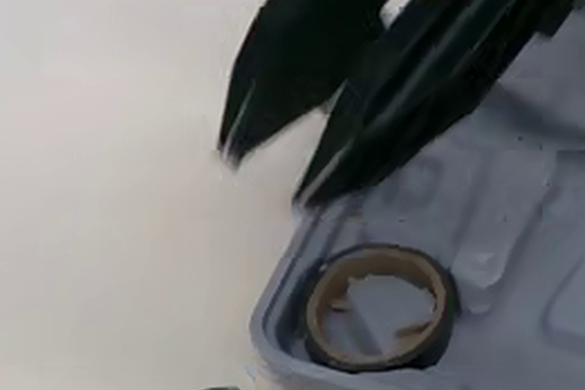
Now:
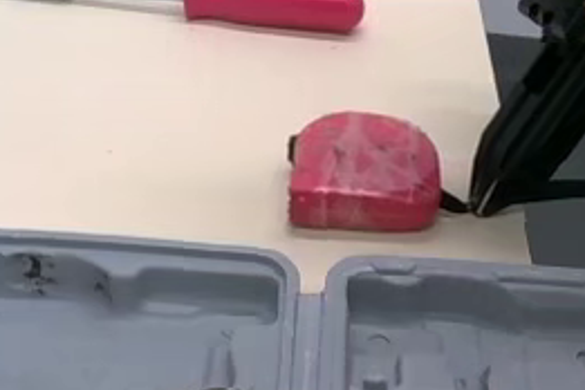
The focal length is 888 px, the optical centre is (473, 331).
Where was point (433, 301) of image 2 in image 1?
out of view
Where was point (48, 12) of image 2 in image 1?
out of view
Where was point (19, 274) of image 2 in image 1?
out of view
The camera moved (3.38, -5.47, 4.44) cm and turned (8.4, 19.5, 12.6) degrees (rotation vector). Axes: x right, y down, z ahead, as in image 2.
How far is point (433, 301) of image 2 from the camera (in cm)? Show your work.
Match in image 1: out of view, so can't triangulate
Depth ≈ 29.7 cm
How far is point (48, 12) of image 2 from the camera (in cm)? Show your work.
Match in image 1: out of view, so can't triangulate
Depth ≈ 41.3 cm
